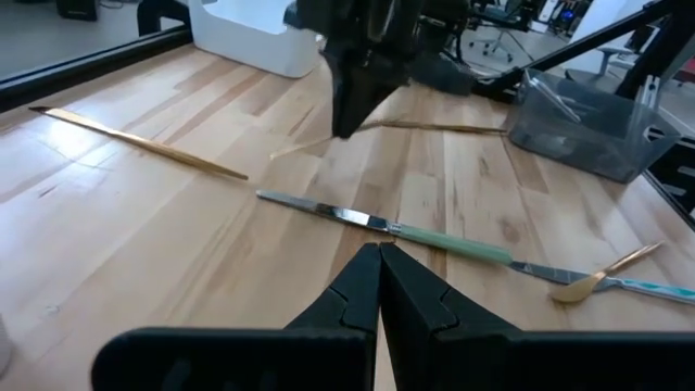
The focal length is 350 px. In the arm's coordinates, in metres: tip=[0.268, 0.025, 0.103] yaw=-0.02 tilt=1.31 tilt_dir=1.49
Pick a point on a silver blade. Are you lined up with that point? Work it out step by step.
Silver blade: at (331, 212)
Where the gripper would land if it went straight down: below the image
Gap right in the image ≈ -0.004 m
Gap up in the image ≈ 0.162 m
Image right, in the arm's axes = (cos(yaw), sin(yaw)) = (cos(-0.02), sin(-0.02)) = (1.000, -0.020)
Image up, in the arm's axes = (-sin(yaw), cos(yaw)) = (0.020, 1.000)
Move = gap right × image right + gap up × image up = -0.004 × (1.000, -0.020) + 0.162 × (0.020, 1.000) = (-0.001, 0.162) m
Target = tip + move = (0.268, 0.025) + (-0.001, 0.162) = (0.267, 0.187) m
Distance to move = √((-0.001)² + 0.162²) = 0.162 m
Lined up (within 0.02 m)? 0.162 ≥ 0.02, so no
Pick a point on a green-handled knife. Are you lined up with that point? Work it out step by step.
Green-handled knife: at (471, 249)
Where the gripper would land if it went straight down: below the image
Gap right in the image ≈ 0.115 m
Gap up in the image ≈ 0.137 m
Image right, in the arm's axes = (cos(yaw), sin(yaw)) = (cos(-0.02), sin(-0.02)) = (1.000, -0.020)
Image up, in the arm's axes = (-sin(yaw), cos(yaw)) = (0.020, 1.000)
Move = gap right × image right + gap up × image up = 0.115 × (1.000, -0.020) + 0.137 × (0.020, 1.000) = (0.118, 0.135) m
Target = tip + move = (0.268, 0.025) + (0.118, 0.135) = (0.386, 0.160) m
Distance to move = √(0.118² + 0.135²) = 0.179 m
Lined up (within 0.02 m)? 0.179 ≥ 0.02, so no
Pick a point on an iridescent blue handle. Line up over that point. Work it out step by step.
Iridescent blue handle: at (677, 293)
Where the gripper would land if it went straight down: below the image
Gap right in the image ≈ 0.314 m
Gap up in the image ≈ 0.130 m
Image right, in the arm's axes = (cos(yaw), sin(yaw)) = (cos(-0.02), sin(-0.02)) = (1.000, -0.020)
Image up, in the arm's axes = (-sin(yaw), cos(yaw)) = (0.020, 1.000)
Move = gap right × image right + gap up × image up = 0.314 × (1.000, -0.020) + 0.130 × (0.020, 1.000) = (0.317, 0.124) m
Target = tip + move = (0.268, 0.025) + (0.317, 0.124) = (0.585, 0.149) m
Distance to move = √(0.317² + 0.124²) = 0.340 m
Lined up before the move (within 0.02 m)? 0.340 ≥ 0.02, so no
